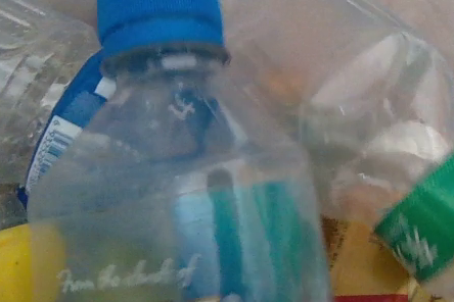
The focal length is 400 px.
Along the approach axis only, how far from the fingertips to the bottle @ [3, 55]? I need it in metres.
0.058 metres.

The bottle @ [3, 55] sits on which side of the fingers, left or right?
Left, judging by the image.

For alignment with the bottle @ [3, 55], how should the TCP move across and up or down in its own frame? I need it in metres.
Shift 0.087 metres left and 0.025 metres up.

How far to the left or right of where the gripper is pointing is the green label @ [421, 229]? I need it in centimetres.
Estimate: 4.2 centimetres right.

